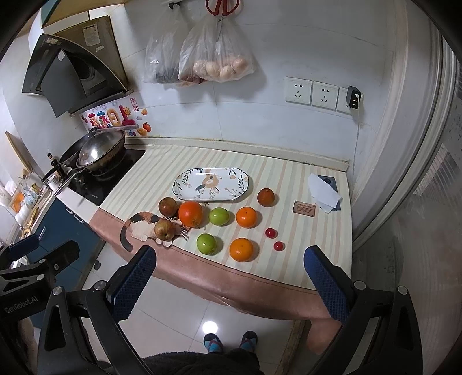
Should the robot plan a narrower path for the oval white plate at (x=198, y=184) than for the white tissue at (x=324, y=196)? no
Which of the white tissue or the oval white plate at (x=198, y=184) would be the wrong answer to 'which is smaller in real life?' the oval white plate
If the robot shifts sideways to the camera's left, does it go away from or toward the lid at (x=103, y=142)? toward
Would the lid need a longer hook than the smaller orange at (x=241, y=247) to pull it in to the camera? yes
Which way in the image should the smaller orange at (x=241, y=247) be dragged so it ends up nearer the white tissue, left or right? right
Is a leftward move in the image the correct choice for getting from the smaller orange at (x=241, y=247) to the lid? yes
